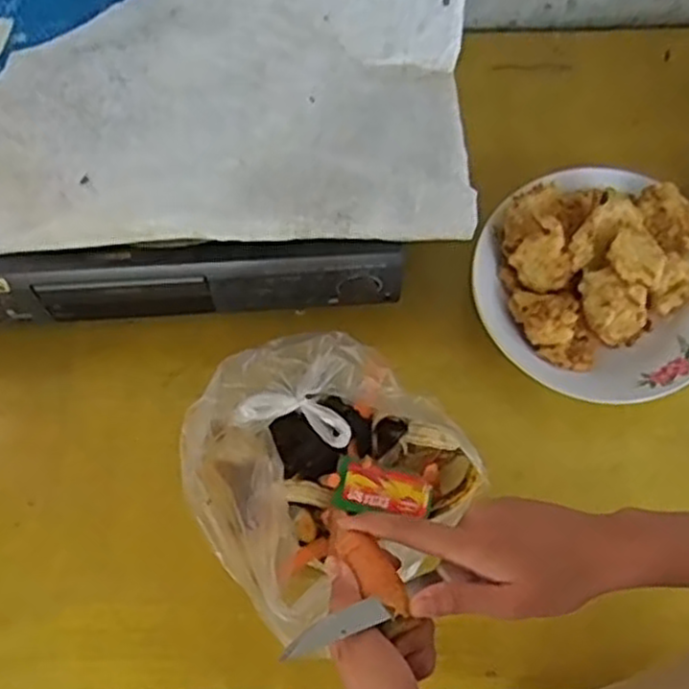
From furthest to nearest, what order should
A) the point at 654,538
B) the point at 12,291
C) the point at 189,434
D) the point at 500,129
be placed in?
the point at 500,129
the point at 12,291
the point at 189,434
the point at 654,538

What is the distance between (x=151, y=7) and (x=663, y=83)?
1.532 ft

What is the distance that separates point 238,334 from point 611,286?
0.30 meters

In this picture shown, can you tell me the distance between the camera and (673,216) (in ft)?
2.15

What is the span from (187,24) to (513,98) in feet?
1.06

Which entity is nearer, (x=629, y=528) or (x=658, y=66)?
(x=629, y=528)

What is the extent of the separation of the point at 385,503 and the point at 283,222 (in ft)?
0.70

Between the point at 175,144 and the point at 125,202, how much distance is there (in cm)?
5.2

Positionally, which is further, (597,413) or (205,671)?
(597,413)

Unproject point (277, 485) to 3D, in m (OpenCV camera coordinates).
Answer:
(-0.049, 0.106, 0.544)

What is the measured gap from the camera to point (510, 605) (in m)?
0.38

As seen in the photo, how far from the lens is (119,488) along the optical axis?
0.60m

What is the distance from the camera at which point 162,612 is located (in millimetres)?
551

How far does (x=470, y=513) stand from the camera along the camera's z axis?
41.2 cm

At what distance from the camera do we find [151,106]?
1.832ft

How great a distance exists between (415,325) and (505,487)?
0.504 feet

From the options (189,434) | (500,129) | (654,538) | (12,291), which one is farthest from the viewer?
(500,129)

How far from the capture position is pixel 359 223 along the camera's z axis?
55.2 cm

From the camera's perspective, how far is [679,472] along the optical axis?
0.60 m

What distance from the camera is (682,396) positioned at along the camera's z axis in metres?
0.62

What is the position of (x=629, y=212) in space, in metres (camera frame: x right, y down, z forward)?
(0.226, -0.096, 0.640)

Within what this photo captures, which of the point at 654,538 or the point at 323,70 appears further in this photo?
the point at 323,70

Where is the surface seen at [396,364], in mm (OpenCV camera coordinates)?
(44, 23, 650)
